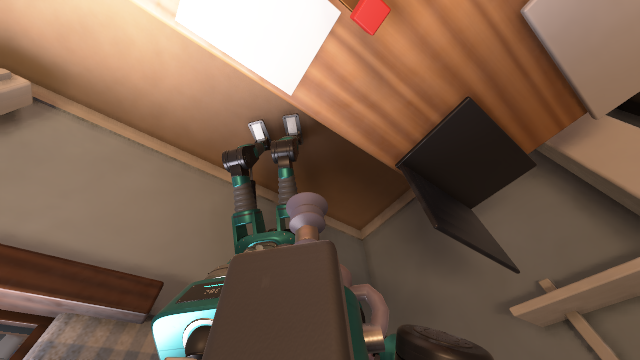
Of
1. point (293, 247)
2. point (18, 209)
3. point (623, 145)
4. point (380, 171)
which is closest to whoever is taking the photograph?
point (293, 247)

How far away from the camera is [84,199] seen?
0.936 meters

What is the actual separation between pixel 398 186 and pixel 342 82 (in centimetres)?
131.5

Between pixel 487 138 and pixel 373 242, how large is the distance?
1.352 metres

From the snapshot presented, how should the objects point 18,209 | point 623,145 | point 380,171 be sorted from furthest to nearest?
point 380,171, point 18,209, point 623,145

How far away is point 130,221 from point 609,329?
1.792 metres

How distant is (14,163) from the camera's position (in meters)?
0.880

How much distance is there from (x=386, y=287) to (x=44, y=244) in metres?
1.642

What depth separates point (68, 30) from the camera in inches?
39.55

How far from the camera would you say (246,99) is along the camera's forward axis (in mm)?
1225

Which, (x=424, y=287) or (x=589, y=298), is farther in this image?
(x=424, y=287)

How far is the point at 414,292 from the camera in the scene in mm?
1322

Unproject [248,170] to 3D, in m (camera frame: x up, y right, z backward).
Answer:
(0.042, -0.314, -0.993)

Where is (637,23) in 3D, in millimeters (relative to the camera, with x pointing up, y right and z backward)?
(298, 604, -430)

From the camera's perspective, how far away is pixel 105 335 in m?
0.624

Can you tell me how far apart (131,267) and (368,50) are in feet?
3.622

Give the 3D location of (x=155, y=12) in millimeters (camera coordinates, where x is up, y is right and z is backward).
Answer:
(296, -291, -399)

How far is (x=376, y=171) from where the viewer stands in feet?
5.144

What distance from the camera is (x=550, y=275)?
886 mm

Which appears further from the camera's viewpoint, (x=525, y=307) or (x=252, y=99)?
(x=252, y=99)

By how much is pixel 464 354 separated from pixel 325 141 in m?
1.269

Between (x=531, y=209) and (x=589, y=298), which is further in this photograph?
(x=531, y=209)

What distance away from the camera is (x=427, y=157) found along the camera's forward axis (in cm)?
60.2
